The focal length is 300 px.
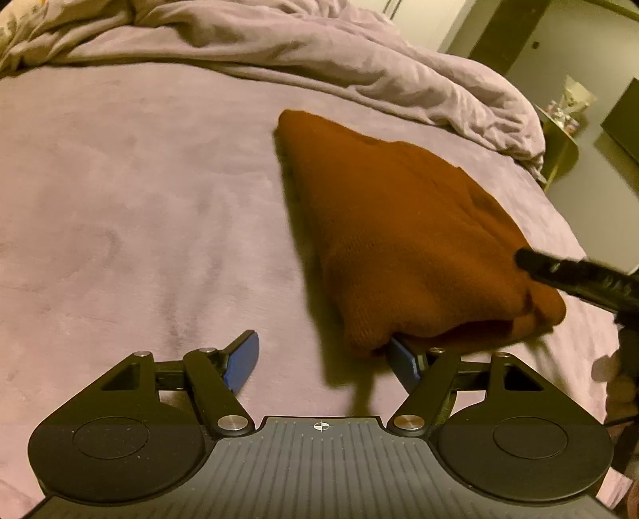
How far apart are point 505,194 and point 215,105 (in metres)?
0.477

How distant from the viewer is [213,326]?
15.8cm

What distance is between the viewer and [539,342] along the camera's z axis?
24.1 cm

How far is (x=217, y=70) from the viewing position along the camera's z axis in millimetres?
402

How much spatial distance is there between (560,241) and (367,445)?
616mm

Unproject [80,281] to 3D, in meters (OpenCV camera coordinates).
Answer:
(-0.151, 0.011, 0.143)

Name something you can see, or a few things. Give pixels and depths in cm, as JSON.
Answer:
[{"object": "bed", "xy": [119, 199], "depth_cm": 19.1}, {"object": "rust-orange knitted garment", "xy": [403, 239], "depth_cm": 16.8}, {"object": "small side table", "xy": [559, 132], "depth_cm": 147.4}, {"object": "rumpled purple duvet", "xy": [319, 52], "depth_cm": 42.3}]

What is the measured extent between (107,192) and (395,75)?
19.95 inches

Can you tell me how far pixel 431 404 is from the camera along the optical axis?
6.8 centimetres

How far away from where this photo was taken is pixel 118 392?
0.203 feet

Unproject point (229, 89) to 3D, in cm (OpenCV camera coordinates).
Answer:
(-13.0, -25.1, 36.4)

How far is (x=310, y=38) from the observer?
0.412 metres

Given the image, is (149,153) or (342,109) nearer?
(149,153)

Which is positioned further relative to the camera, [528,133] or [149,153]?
[528,133]

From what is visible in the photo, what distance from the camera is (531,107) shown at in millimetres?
620

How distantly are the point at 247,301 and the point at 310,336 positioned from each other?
0.043 m

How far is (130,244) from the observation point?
17.3cm

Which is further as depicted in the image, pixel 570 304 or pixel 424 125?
pixel 424 125
